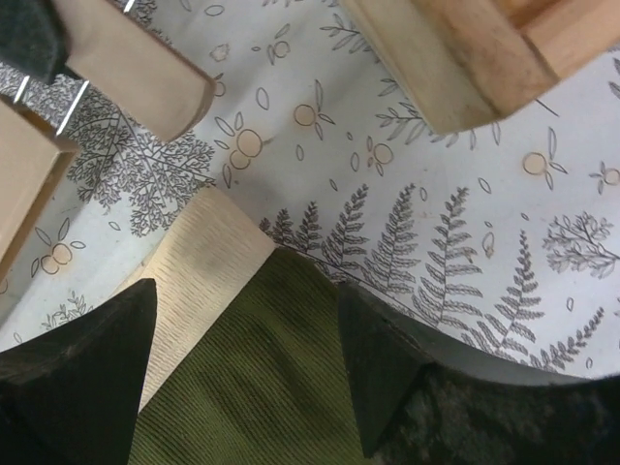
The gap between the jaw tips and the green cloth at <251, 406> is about 6.0 cm.
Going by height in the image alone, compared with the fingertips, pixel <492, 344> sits lower.
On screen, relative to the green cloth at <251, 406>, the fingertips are higher.
